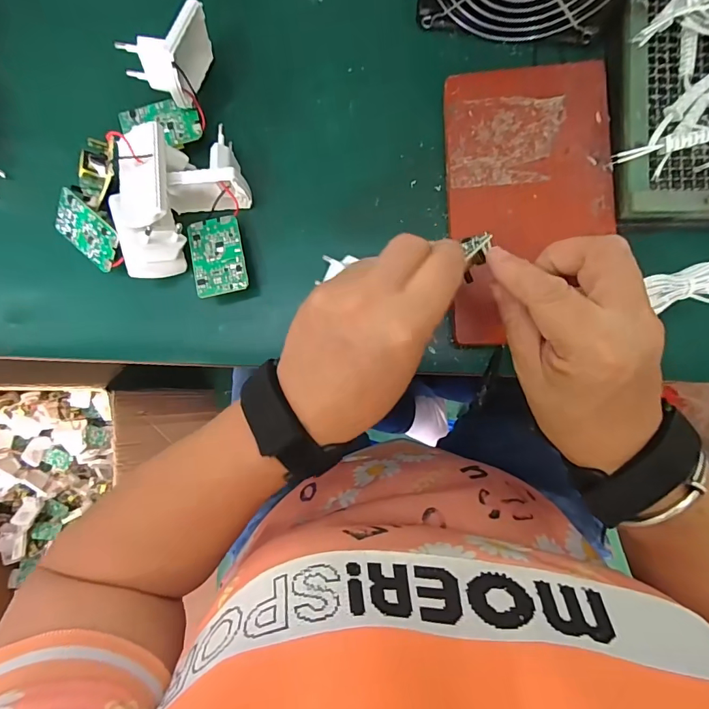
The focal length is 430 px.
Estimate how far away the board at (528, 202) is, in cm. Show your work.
Opposite edges: (487, 70), (500, 345)
Real size ≈ 17.7 cm
Apparent size = √((500 - 487)² + (345 - 70)²) = 275 px
Distance = focal length × real size / apparent size = 430 × 17.7 / 275 = 27.7 cm
